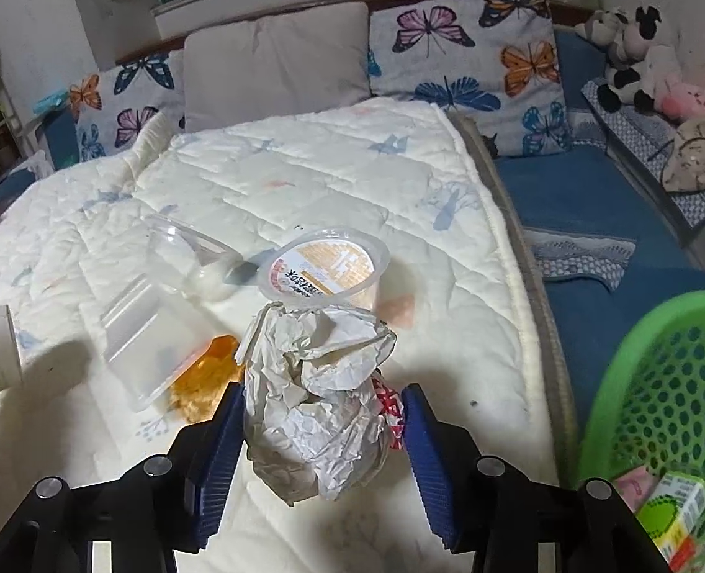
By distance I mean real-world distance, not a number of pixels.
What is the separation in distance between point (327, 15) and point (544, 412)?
3.526ft

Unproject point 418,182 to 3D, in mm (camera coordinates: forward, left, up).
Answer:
(306, -55, 86)

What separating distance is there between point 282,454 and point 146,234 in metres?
0.279

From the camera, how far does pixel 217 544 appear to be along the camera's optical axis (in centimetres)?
12.8

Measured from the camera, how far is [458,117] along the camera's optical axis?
415 millimetres

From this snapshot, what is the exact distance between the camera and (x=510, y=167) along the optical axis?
914 mm

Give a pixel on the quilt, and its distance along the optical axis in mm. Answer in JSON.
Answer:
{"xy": [321, 162], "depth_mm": 354}

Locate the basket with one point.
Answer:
(693, 392)

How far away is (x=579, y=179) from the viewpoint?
848mm

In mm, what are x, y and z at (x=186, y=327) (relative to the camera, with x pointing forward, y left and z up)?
(173, 80, -20)

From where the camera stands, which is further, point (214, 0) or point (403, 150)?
point (214, 0)

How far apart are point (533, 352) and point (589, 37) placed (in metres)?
1.217

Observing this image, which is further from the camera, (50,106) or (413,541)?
(50,106)

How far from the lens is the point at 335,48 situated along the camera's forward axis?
895mm

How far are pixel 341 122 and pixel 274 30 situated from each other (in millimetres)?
742

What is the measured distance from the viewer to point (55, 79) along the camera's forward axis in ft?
3.750

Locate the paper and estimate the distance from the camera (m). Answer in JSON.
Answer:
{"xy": [321, 392], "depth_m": 0.104}

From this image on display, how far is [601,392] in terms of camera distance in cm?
14.6

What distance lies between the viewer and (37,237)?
36.2 cm

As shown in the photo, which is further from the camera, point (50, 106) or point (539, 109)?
point (50, 106)
